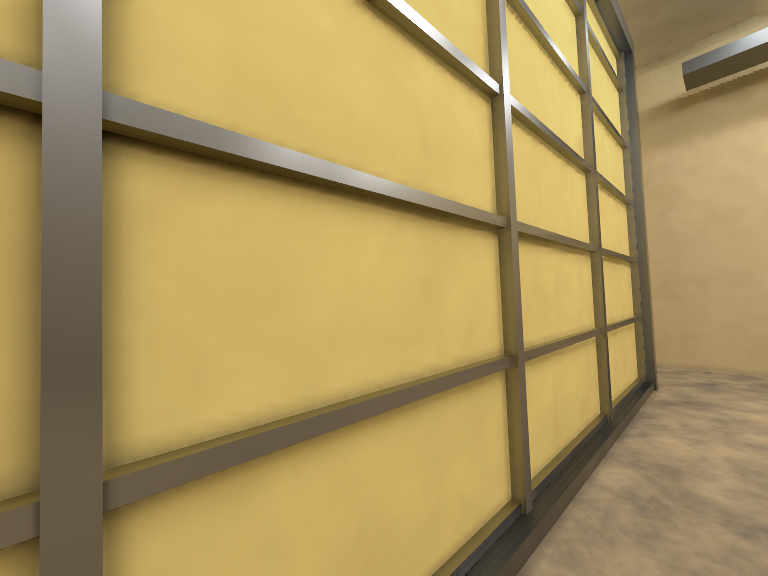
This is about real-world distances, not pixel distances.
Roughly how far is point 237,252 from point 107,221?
20.2cm

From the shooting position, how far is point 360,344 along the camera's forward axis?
2.783 feet

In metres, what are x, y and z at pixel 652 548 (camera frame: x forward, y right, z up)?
(1.236, 1.031, -1.000)

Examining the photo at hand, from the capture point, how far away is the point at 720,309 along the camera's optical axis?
12.606ft

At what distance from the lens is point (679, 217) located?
13.476 feet

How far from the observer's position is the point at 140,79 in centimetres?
55.4

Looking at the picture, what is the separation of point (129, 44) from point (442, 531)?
143.1 cm

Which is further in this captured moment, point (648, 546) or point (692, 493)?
point (692, 493)

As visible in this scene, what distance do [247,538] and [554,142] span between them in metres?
2.186

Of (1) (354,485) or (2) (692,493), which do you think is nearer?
(1) (354,485)

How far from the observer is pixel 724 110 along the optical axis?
150.35 inches

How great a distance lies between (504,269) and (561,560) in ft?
3.656

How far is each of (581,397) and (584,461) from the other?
402 mm

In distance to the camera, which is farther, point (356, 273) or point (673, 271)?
point (673, 271)

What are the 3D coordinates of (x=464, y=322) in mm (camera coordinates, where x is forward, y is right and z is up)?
(1182, 296, -127)

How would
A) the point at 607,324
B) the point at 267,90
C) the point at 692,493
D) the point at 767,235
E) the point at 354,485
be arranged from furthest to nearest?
the point at 767,235, the point at 607,324, the point at 692,493, the point at 354,485, the point at 267,90

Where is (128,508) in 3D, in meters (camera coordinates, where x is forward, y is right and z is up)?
(0.512, -0.407, -0.351)

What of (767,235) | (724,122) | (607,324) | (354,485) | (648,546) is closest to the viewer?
(354,485)

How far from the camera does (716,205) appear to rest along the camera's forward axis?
386.7cm

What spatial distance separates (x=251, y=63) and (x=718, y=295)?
5361 millimetres

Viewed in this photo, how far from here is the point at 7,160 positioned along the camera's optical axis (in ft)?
1.462

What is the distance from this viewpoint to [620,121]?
3.289 m

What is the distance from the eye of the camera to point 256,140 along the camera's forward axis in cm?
64.7
